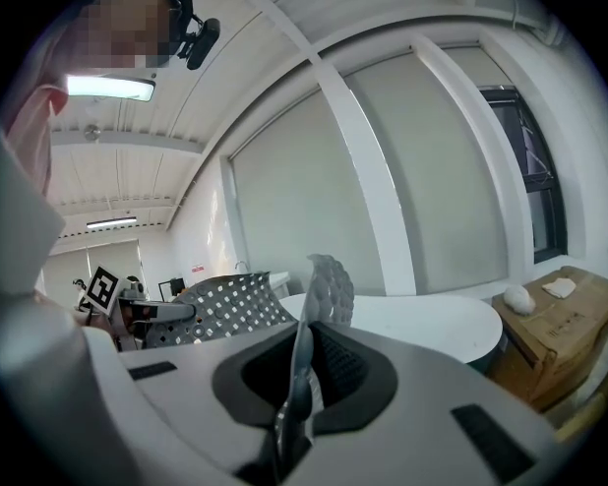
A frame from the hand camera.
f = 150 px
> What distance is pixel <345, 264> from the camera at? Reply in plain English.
The distance between the lens and pixel <345, 264> is 122.4 centimeters.
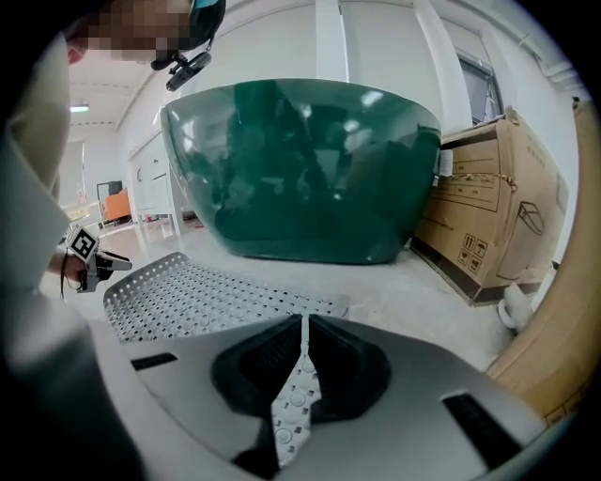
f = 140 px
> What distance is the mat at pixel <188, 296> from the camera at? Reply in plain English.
The distance between the lens and the mat at pixel <188, 296> is 29.2 centimeters.
